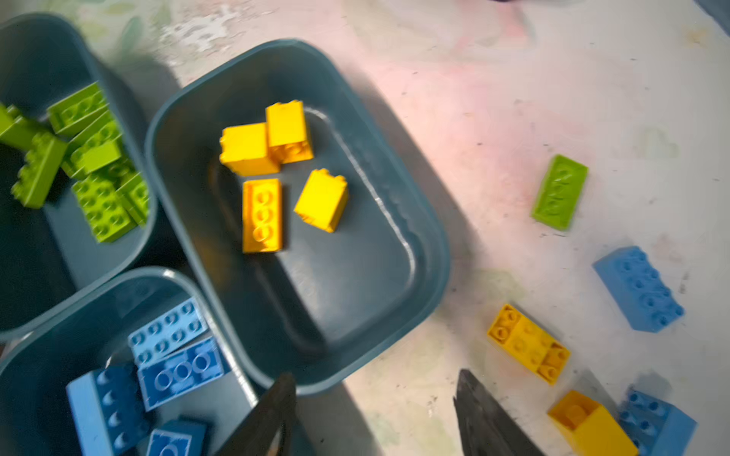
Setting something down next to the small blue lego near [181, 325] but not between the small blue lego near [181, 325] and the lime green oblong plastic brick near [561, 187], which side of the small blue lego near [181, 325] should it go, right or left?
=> Left.
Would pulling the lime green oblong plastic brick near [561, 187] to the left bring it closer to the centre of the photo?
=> Yes.
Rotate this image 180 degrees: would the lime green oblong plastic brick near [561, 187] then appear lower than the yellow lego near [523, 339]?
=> Yes.
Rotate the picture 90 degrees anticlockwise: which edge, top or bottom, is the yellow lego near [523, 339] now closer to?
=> Top.
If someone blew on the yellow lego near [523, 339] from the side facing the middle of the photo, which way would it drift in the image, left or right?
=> Right.
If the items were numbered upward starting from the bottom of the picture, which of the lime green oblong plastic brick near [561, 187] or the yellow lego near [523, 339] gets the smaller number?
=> The yellow lego.
